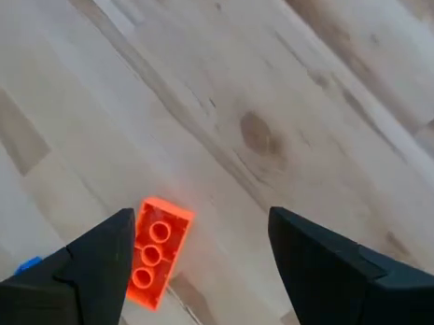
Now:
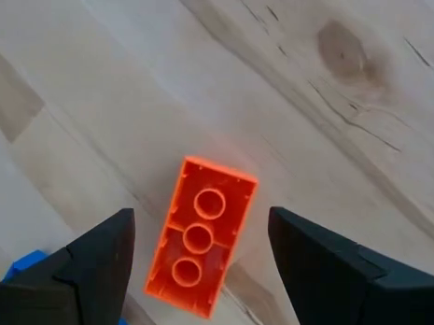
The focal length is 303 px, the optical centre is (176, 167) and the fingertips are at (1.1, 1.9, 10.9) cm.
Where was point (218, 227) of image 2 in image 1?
[164, 248]
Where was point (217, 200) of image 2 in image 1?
[164, 230]
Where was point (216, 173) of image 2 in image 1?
[163, 212]
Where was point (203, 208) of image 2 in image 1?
[155, 235]
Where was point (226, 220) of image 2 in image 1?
[170, 244]
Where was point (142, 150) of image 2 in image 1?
[117, 188]
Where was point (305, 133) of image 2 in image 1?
[229, 185]
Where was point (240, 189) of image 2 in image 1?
[179, 223]
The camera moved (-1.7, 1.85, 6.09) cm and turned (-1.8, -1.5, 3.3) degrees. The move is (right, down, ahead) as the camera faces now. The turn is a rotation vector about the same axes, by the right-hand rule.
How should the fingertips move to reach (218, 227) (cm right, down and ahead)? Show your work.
Same point in image 1: (164, 248)
Lens distortion: small
With the camera's turn undone = (164, 248) rotated by (1.8, 1.5, -3.3) degrees = (176, 238)
Parallax in x = 176 - 218 = -42 px
Pixels from centre = 176 - 176 = 0 px
Depth = (focal length * move right - pixels from centre * move ahead) / parallax = (303 * (-1.7) - 0 * 6.09) / (-42) = (-515.1 - 0) / (-42) = -515.1 / (-42) = 12.3 cm
Right of the camera = (x - centre x) * depth / focal length = (218 - 176) * 12.3 / 303 = 1.7 cm
Down from the camera = (y - centre y) * depth / focal length = (227 - 167) * 12.3 / 303 = 2.4 cm
From the fingertips = (right, down, depth) - fingertips = (1.7, 2.4, 12.3) - (1.1, 1.9, 10.9) = (0.6, 0.5, 1.4) cm
Between the fingers? maybe
